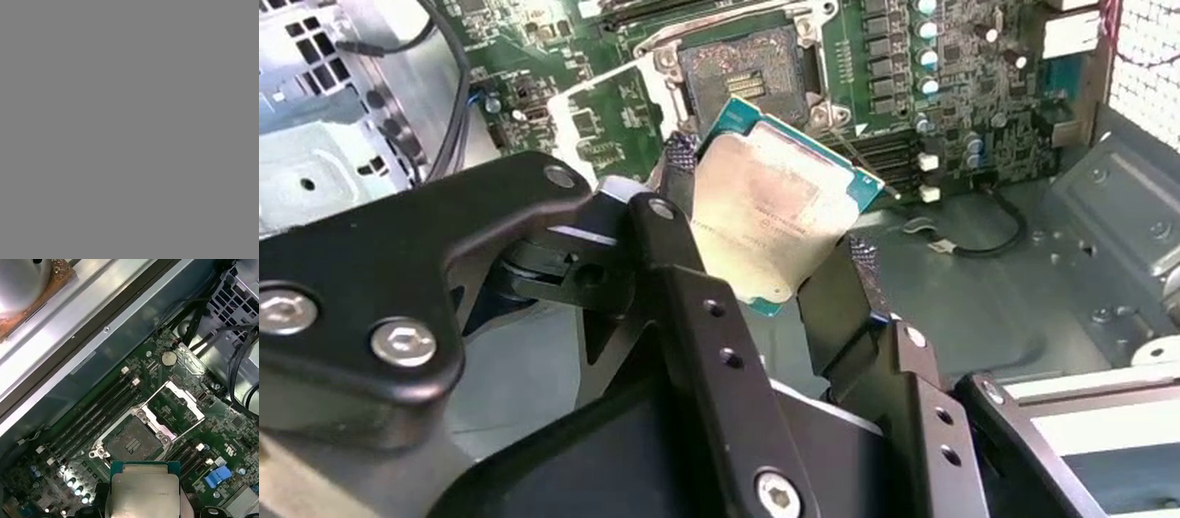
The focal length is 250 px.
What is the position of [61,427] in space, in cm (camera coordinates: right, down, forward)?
(-8.9, 5.1, 32.1)

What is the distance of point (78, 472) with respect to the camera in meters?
0.314

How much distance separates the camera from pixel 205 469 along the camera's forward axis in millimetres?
308

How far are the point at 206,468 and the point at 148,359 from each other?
0.161m

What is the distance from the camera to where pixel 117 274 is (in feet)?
1.203

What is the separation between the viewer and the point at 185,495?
136 mm

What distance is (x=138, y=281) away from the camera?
0.600ft

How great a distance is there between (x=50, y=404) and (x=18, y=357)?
0.145 metres

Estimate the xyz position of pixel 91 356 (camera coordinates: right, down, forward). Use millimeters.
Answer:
(-35, -29, 223)

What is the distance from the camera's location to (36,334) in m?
0.360

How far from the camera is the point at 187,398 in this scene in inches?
10.78

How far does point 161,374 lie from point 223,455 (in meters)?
0.134

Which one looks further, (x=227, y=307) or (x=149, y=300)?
(x=227, y=307)

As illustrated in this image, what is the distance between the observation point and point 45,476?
1.035 feet

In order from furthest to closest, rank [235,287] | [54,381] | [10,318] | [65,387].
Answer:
[10,318], [235,287], [65,387], [54,381]

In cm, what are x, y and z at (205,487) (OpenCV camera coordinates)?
(9.8, 12.8, 31.0)

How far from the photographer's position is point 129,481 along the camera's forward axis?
0.150 metres

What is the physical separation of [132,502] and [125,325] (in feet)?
0.412

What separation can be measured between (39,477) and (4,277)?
0.830 feet

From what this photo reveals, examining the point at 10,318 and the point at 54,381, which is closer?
the point at 54,381

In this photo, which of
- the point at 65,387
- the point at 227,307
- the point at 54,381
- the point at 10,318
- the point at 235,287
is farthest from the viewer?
the point at 10,318

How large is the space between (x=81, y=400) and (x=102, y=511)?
217mm

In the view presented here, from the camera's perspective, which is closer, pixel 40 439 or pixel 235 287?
pixel 235 287
